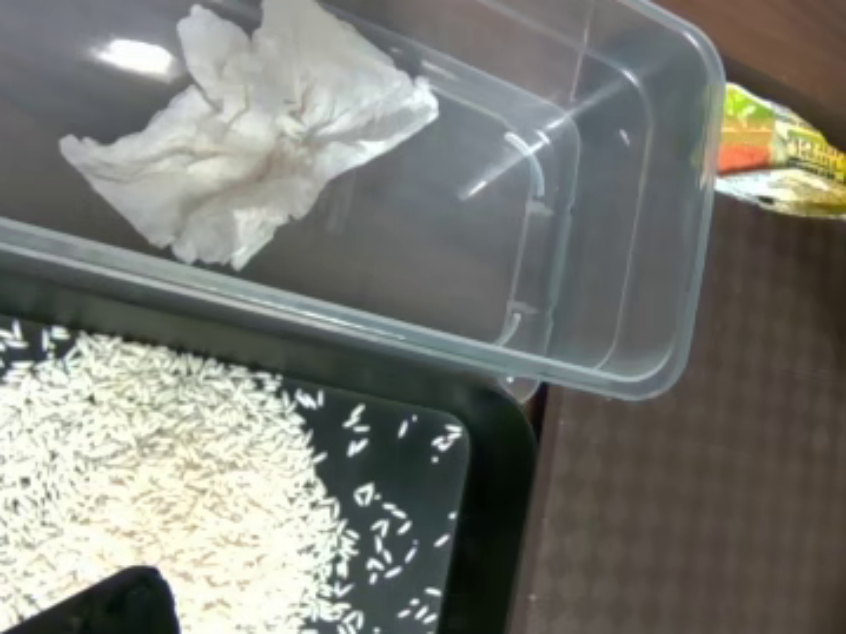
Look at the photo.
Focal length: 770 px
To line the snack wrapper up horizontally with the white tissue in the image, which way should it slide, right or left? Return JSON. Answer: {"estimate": "left"}
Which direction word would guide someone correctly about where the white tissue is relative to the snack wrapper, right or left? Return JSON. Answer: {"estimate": "left"}
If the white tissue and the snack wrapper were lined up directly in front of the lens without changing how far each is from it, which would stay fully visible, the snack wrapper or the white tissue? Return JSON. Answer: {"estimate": "the white tissue"}
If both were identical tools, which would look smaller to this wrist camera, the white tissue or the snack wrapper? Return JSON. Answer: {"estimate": "the snack wrapper"}
